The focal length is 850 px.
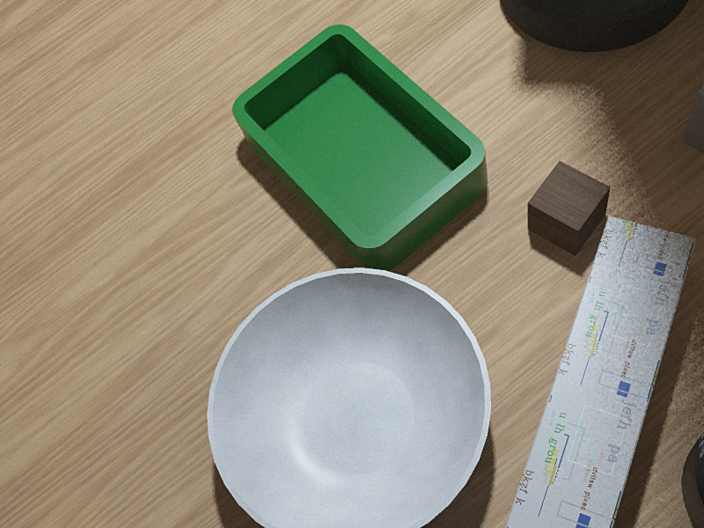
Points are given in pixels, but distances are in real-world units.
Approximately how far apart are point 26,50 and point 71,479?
33.8cm

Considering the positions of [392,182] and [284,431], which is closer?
[284,431]

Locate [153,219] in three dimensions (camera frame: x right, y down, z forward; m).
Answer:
(-0.132, -0.029, 0.563)

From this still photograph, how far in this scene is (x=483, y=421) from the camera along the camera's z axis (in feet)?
1.40

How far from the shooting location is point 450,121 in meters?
0.51

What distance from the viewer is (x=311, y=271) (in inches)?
20.64

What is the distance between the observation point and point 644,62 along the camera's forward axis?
1.774 ft

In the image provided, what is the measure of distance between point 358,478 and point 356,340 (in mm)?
79

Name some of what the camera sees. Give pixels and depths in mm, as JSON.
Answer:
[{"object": "block", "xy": [568, 208], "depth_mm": 473}, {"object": "tray", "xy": [363, 146], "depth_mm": 552}, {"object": "bowl", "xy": [349, 404], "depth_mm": 480}]

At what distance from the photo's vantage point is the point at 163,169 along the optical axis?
578mm

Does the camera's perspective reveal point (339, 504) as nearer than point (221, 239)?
Yes

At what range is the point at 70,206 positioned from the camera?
0.58 meters

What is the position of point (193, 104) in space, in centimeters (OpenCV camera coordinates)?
(-11.2, -11.2, 59.7)

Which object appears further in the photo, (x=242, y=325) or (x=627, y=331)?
(x=242, y=325)

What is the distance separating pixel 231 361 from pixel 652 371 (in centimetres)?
22.1

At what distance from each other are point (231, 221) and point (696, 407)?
0.977 ft

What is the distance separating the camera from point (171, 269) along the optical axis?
544 mm

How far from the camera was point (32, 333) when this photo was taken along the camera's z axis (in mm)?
544
